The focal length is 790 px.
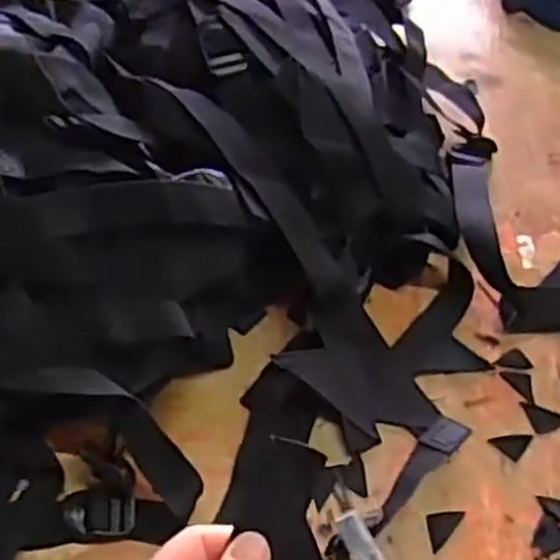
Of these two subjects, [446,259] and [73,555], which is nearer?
[73,555]

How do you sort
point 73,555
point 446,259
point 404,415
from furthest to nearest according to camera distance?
point 446,259
point 404,415
point 73,555

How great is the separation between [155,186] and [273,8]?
17.5 centimetres

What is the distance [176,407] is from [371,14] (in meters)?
0.361

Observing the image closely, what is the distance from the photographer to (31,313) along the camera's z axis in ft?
1.585

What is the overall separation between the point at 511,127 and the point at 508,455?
30.2 centimetres

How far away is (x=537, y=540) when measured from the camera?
18.82 inches

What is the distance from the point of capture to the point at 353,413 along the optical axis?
20.11 inches

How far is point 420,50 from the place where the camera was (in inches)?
26.33

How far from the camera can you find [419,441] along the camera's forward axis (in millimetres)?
507

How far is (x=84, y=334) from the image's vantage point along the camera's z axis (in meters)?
0.490

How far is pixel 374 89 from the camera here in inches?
23.68

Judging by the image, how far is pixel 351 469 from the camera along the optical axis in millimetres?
498

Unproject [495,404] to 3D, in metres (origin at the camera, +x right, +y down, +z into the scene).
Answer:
(0.150, 0.087, 0.536)

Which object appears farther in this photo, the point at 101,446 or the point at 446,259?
the point at 446,259

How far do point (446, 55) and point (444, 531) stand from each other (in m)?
0.448

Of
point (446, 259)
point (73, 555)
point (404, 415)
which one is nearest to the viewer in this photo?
point (73, 555)

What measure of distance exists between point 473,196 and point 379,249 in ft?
0.308

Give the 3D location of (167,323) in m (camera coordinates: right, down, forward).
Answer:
(-0.067, 0.028, 0.477)

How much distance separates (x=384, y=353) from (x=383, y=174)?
0.126 metres

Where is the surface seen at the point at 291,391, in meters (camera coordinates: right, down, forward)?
(0.008, 0.074, 0.512)

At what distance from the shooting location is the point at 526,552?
47.3cm
